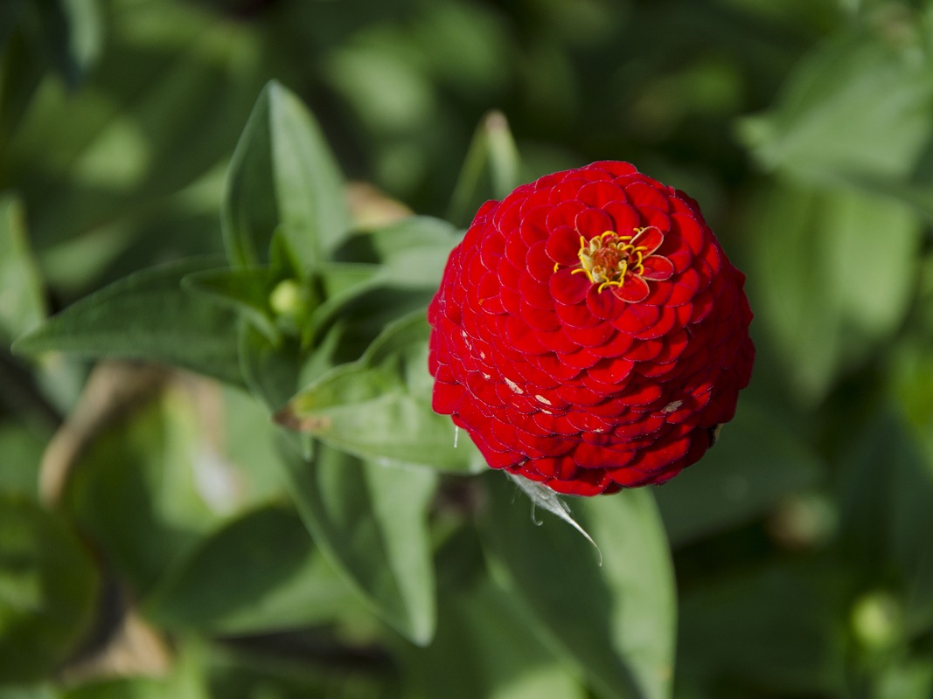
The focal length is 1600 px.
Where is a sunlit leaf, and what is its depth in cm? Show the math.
Position in the image: (144, 324)
Edge pixels: (24, 335), (232, 324)
Apparent span = √((232 - 24)² + (335 - 324)²) = 208 px
True span ≈ 3.6 cm
Distance = focal length × true span / apparent span = 1600 × 3.6 / 208 = 27.7 cm
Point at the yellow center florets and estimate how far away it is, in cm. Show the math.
Position in the image: (610, 259)
Edge pixels: (558, 266), (646, 251)
Apparent span = √((646 - 558)² + (266 - 251)²) = 89 px
True span ≈ 1.3 cm
Distance = focal length × true span / apparent span = 1600 × 1.3 / 89 = 23.4 cm
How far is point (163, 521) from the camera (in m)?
0.36
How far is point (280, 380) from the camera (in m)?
0.28
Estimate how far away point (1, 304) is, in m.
0.34
